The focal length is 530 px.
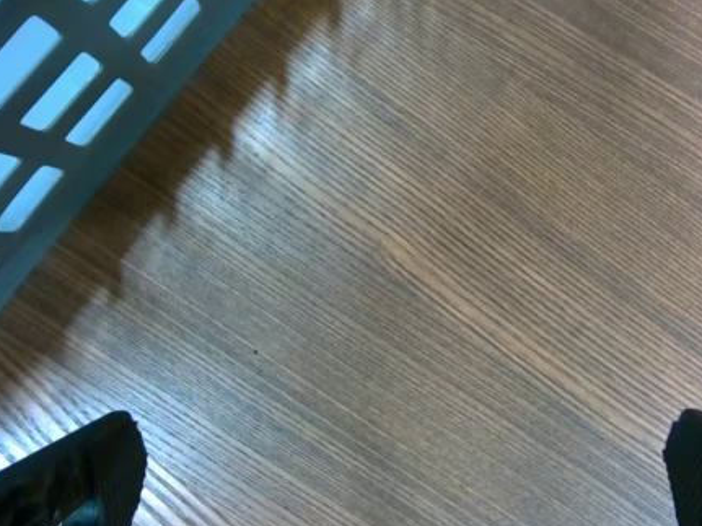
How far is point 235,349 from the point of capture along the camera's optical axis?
22.6cm

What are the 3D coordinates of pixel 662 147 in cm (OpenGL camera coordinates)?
(13.4, 5.0, -21.3)

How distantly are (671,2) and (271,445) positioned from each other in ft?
0.84

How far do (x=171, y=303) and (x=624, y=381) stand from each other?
191 millimetres

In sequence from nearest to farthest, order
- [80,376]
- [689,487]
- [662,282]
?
[689,487]
[662,282]
[80,376]

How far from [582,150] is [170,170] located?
0.18 m

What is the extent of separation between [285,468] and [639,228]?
0.585ft

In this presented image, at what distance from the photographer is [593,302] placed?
21.2 centimetres

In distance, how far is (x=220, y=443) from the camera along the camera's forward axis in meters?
0.22

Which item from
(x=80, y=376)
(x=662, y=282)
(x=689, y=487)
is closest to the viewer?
(x=689, y=487)

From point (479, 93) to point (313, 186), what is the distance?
8.2cm

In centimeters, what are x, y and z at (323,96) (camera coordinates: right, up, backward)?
(-1.1, 7.1, -22.8)

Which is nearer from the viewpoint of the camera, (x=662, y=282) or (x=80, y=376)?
(x=662, y=282)

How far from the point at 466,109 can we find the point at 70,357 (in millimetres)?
195

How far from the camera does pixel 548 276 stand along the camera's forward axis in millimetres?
215

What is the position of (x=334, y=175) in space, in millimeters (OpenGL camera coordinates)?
(-6, 37, -226)

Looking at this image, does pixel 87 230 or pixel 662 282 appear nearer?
pixel 662 282

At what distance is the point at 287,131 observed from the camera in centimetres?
22.9

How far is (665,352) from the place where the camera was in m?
0.21

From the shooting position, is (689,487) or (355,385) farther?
(355,385)

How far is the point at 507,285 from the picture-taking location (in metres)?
0.22

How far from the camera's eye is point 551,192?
217mm

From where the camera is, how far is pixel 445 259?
219 mm
